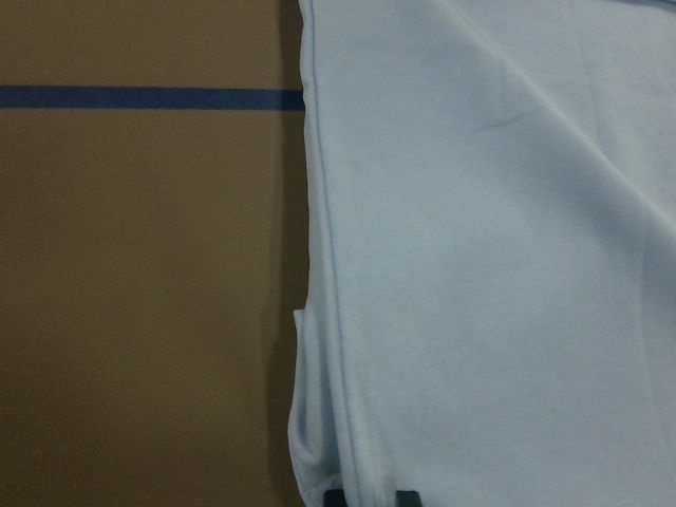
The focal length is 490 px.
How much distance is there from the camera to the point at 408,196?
20.3 cm

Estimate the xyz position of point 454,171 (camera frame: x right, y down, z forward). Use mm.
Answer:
(50, -36, 211)

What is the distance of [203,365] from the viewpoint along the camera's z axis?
0.169 m

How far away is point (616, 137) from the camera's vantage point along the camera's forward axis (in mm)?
234

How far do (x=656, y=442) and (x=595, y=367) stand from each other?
0.120ft

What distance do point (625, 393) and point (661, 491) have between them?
38 millimetres

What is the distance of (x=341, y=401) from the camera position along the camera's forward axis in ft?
0.552

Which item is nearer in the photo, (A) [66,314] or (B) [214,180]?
(A) [66,314]

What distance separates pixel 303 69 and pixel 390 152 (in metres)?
0.052

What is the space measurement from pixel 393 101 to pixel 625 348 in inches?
5.60

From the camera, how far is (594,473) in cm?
18.5

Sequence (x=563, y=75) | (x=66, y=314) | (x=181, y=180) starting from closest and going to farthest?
(x=66, y=314), (x=181, y=180), (x=563, y=75)

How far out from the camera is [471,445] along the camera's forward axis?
0.180m

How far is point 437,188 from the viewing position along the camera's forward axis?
207 mm

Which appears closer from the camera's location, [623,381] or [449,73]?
[623,381]

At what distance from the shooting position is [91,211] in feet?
0.585

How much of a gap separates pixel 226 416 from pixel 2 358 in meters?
0.075

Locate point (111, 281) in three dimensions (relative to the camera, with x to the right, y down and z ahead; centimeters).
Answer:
(-8.0, 0.9, 17.2)

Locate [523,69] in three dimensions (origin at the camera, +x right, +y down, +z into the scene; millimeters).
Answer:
(88, -90, 235)

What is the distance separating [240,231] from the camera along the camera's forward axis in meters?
0.186

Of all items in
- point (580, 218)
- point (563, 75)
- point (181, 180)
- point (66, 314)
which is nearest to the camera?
point (66, 314)

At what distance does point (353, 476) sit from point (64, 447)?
0.092 meters

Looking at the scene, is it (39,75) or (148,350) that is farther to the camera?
(39,75)
